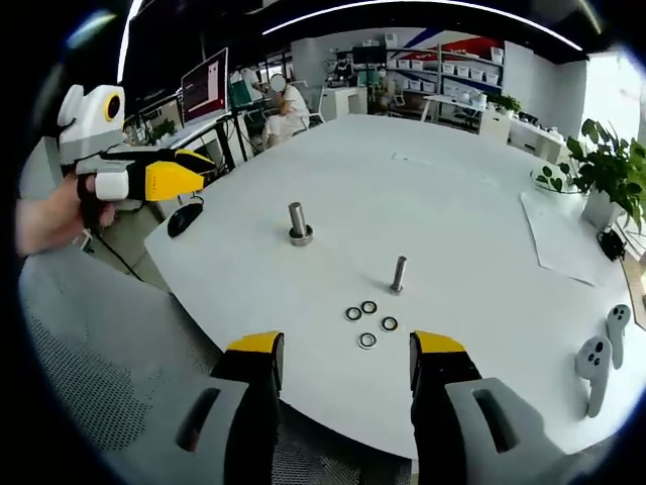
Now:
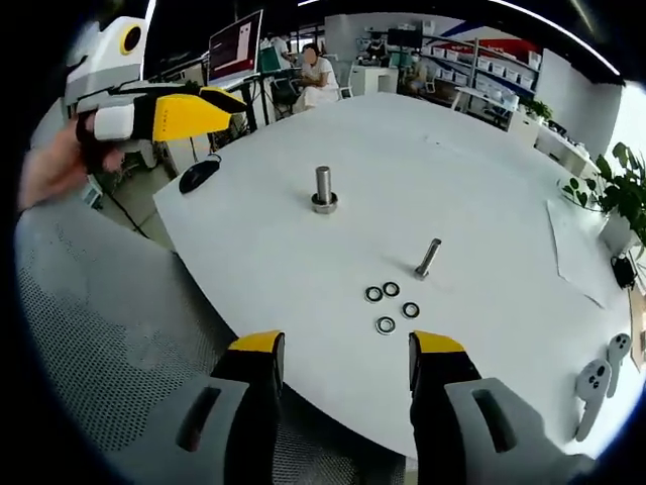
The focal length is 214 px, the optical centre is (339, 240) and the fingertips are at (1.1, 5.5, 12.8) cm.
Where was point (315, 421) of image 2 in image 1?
[313, 434]
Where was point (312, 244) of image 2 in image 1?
[293, 274]
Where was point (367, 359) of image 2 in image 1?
[354, 372]
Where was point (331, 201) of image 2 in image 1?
[307, 233]
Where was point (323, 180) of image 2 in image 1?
[297, 215]
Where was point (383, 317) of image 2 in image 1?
[364, 334]
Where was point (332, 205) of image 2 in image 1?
[308, 237]
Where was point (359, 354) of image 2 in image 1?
[346, 368]
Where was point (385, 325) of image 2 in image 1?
[367, 340]
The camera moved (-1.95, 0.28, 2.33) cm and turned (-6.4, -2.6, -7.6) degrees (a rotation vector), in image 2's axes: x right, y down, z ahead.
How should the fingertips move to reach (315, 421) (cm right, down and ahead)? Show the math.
In image 1: (313, 434)
Lens distortion: too large to triangulate
Depth ≈ 13.9 cm
Right of the camera ≈ -2.2 cm
Down from the camera ≈ 16.2 cm
From the fingertips = (right, down, depth) - fingertips = (-2.2, 16.2, 13.9) - (1.1, 5.5, 12.8) = (-3.3, 10.7, 1.1) cm
Between the fingers? no
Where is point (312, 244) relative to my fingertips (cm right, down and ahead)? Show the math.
In image 1: (293, 274)
Lens distortion: too large to triangulate
Depth ≈ 27.3 cm
Right of the camera = (x - centre x) · depth / focal length = (312 - 339) · 27.3 / 214 = -3.4 cm
Down from the camera = (y - centre y) · depth / focal length = (244 - 240) · 27.3 / 214 = 0.5 cm
From the fingertips = (right, down, depth) - fingertips = (-3.4, 0.5, 27.3) - (1.1, 5.5, 12.8) = (-4.5, -5.0, 14.5) cm
Between the fingers? no
